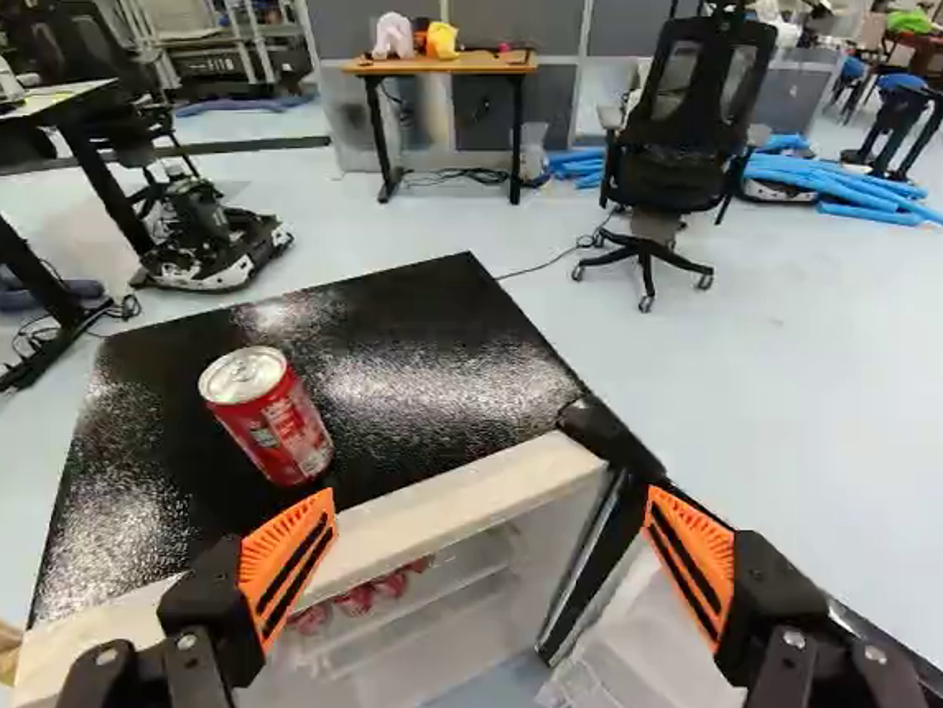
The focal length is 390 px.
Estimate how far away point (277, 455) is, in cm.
28.9
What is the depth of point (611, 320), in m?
1.79
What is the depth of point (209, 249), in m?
1.89
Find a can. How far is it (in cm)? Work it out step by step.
Location: (285, 432)
Opposite edges: (224, 356), (321, 472)
Size in pixels = √((321 - 224)² + (472 - 356)²) = 151 px
Actual size ≈ 11.1 cm
Distance = focal length · actual size / size in pixels = 390 · 11.1 / 151 = 28.7 cm
